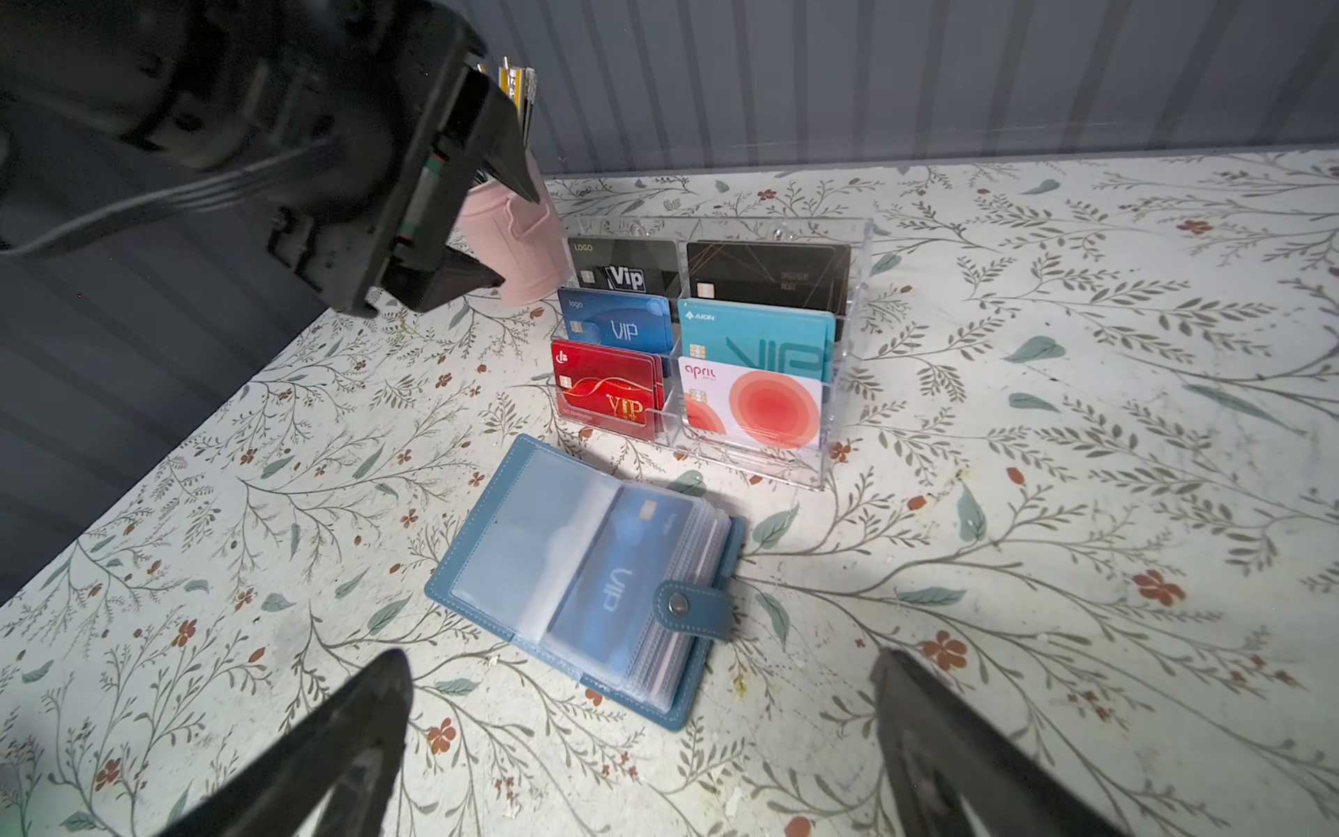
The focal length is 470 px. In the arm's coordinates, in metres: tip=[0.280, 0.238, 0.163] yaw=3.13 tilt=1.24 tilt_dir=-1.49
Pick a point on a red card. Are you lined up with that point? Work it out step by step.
Red card: at (611, 381)
Going straight down, the gripper lands at: (736, 783)
Offset right in the image ≈ -0.050 m
Offset up in the image ≈ 0.205 m
Image right, in the arm's axes = (cos(yaw), sin(yaw)) = (cos(3.13), sin(3.13)) = (-1.000, 0.012)
Image up, in the arm's axes = (-sin(yaw), cos(yaw)) = (-0.012, -1.000)
Move = offset right × image right + offset up × image up = -0.050 × (-1.000, 0.012) + 0.205 × (-0.012, -1.000) = (0.048, -0.206) m
Target = tip + move = (0.280, 0.238) + (0.048, -0.206) = (0.328, 0.032) m
Distance to move = √(0.048² + (-0.206)²) = 0.212 m
Lined up (within 0.02 m)? 0.212 ≥ 0.02, so no
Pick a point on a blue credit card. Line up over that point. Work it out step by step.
Blue credit card: at (611, 318)
Going straight down, the gripper lands at: (736, 783)
Offset right in the image ≈ -0.043 m
Offset up in the image ≈ 0.235 m
Image right, in the arm's axes = (cos(yaw), sin(yaw)) = (cos(3.13), sin(3.13)) = (-1.000, 0.012)
Image up, in the arm's axes = (-sin(yaw), cos(yaw)) = (-0.012, -1.000)
Move = offset right × image right + offset up × image up = -0.043 × (-1.000, 0.012) + 0.235 × (-0.012, -1.000) = (0.040, -0.236) m
Target = tip + move = (0.280, 0.238) + (0.040, -0.236) = (0.320, 0.002) m
Distance to move = √(0.040² + (-0.236)²) = 0.239 m
Lined up before moving (within 0.02 m)? 0.239 ≥ 0.02, so no
